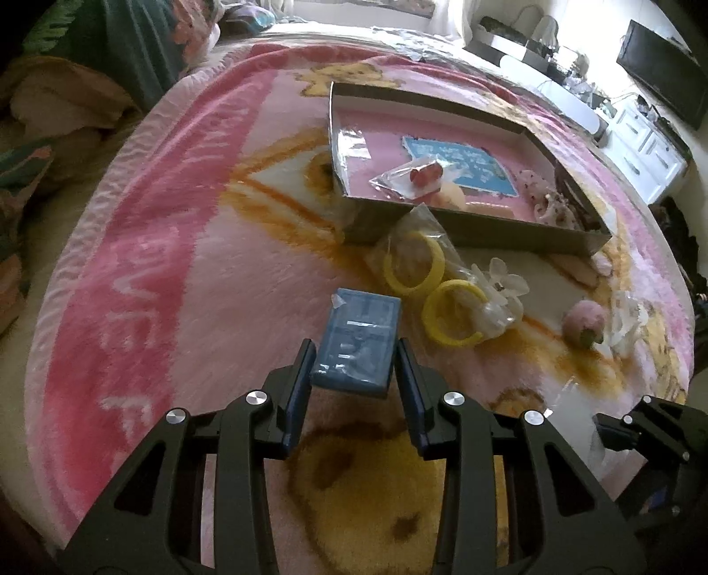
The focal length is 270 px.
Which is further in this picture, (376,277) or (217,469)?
(376,277)

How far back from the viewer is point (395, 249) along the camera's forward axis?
0.512ft

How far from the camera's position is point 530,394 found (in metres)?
0.13

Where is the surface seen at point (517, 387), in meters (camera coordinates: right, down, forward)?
(0.099, 0.064, 0.134)

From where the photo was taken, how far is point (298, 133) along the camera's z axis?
0.826 feet

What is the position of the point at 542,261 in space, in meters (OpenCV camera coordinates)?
(0.169, -0.018, 0.201)

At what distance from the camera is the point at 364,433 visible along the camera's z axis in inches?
4.51

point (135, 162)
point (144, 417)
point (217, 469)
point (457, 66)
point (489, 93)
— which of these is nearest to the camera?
point (217, 469)

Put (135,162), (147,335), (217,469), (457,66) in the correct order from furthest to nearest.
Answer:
(457,66) → (135,162) → (147,335) → (217,469)

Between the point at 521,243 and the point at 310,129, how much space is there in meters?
0.23

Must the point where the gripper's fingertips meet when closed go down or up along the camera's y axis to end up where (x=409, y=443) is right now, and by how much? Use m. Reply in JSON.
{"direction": "down", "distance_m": 0.043}

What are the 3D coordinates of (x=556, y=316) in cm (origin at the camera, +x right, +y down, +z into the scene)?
(16.0, 2.7, 17.0)

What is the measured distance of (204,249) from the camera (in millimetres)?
163

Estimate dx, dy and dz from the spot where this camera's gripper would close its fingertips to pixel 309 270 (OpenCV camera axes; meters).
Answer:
(-0.026, -0.042, 0.034)

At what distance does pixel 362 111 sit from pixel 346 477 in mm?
355

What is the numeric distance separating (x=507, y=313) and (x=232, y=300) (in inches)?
6.27

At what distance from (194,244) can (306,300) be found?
0.300 ft

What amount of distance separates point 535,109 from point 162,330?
0.95 meters

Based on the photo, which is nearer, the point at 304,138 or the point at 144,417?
the point at 144,417

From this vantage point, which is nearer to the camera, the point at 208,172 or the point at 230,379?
the point at 230,379

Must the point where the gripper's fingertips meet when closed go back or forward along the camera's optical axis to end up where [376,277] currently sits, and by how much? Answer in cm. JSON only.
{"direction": "forward", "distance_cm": 3.7}

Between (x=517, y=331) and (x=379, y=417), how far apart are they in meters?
0.11

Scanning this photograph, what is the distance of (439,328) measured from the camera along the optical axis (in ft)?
0.46

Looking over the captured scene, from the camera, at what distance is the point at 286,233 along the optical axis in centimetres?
17.9

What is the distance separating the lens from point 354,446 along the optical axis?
111 mm

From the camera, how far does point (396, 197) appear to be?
0.20 m

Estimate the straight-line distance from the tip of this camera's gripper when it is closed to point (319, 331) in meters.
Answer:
0.02
